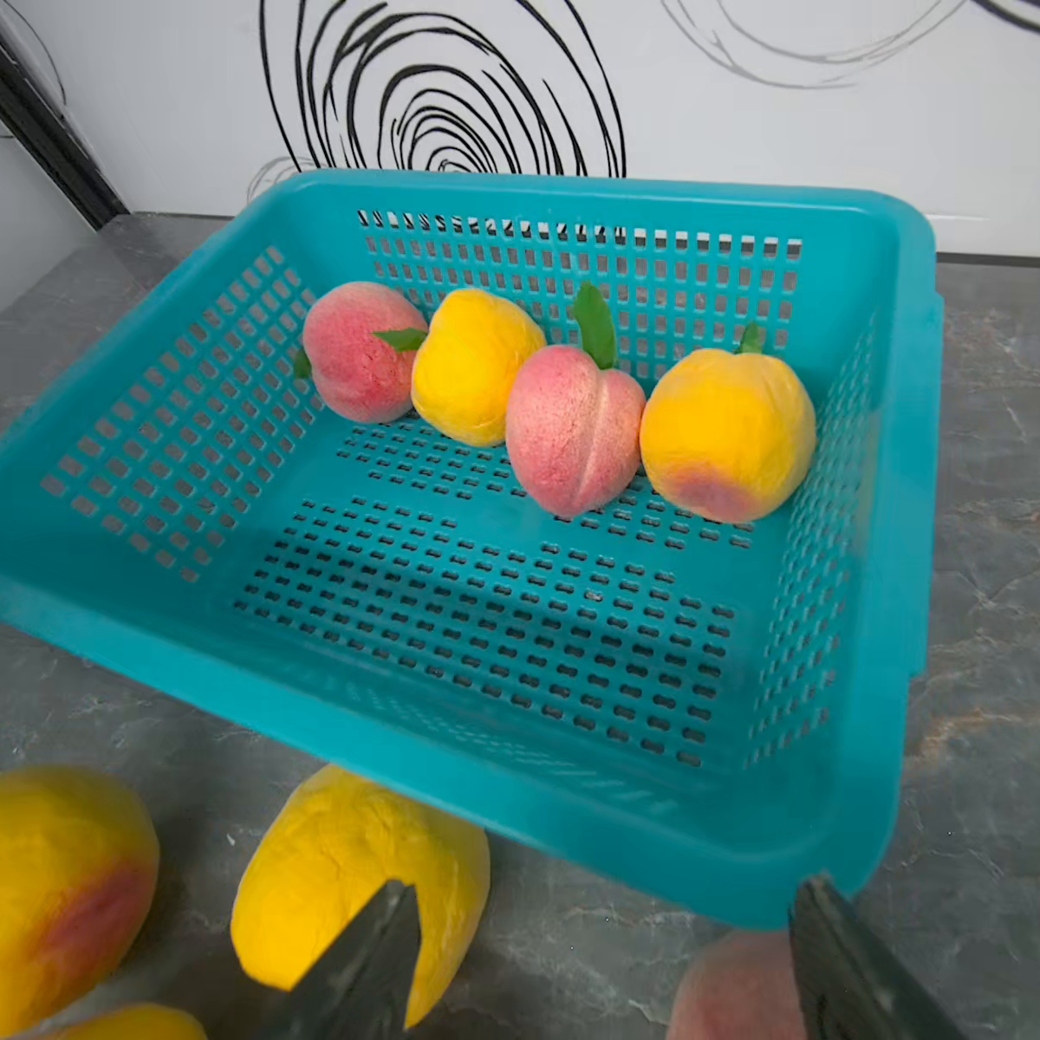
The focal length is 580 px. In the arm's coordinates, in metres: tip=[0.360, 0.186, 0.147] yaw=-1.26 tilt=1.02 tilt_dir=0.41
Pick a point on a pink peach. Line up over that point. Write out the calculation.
Pink peach: pixel (726, 989)
Spot straight below the gripper: (657, 868)
Error right in the picture ≈ 0.013 m
Error up in the picture ≈ -0.024 m
Picture right, in the arm's axes = (cos(yaw), sin(yaw)) = (cos(-1.26), sin(-1.26)) = (0.306, -0.952)
Picture up, in the arm's axes = (-sin(yaw), cos(yaw)) = (0.952, 0.306)
Move = error right × picture right + error up × picture up = 0.013 × (0.306, -0.952) + (-0.024) × (0.952, 0.306) = (-0.019, -0.020) m
Goal = tip + move = (0.360, 0.186) + (-0.019, -0.020) = (0.341, 0.166) m
Length of the move = √((-0.019)² + (-0.020)²) = 0.028 m
Lined up to begin with (within 0.02 m)? 0.028 ≥ 0.02, so no
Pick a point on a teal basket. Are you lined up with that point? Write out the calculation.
Teal basket: pixel (584, 193)
Spot straight below the gripper: (657, 868)
Error right in the picture ≈ -0.027 m
Error up in the picture ≈ 0.268 m
Picture right, in the arm's axes = (cos(yaw), sin(yaw)) = (cos(-1.26), sin(-1.26)) = (0.306, -0.952)
Picture up, in the arm's axes = (-sin(yaw), cos(yaw)) = (0.952, 0.306)
Move = error right × picture right + error up × picture up = -0.027 × (0.306, -0.952) + 0.268 × (0.952, 0.306) = (0.247, 0.108) m
Goal = tip + move = (0.360, 0.186) + (0.247, 0.108) = (0.607, 0.294) m
Length of the move = √(0.247² + 0.108²) = 0.270 m
Lined up (within 0.02 m)? 0.270 ≥ 0.02, so no
